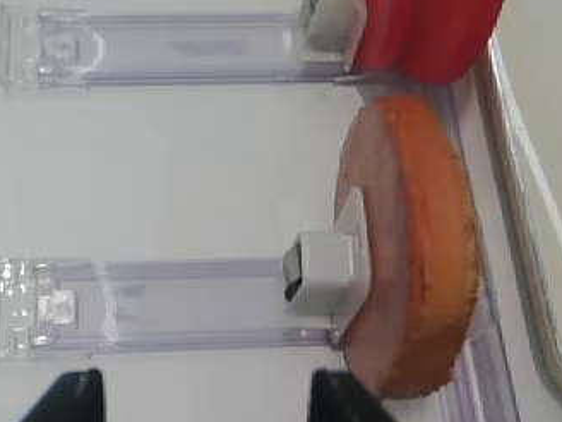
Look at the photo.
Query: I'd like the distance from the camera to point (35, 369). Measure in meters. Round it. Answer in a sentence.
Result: The camera depth at point (35, 369) is 0.29 meters.
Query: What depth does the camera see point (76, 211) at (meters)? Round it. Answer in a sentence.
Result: Point (76, 211) is at a depth of 0.32 meters.
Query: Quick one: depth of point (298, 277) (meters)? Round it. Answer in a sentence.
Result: The camera sees point (298, 277) at a depth of 0.28 meters.
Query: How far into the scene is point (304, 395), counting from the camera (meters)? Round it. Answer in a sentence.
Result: Point (304, 395) sits 0.30 meters from the camera.
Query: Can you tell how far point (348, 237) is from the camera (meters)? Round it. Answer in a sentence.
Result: From the lens, point (348, 237) is about 0.28 meters away.
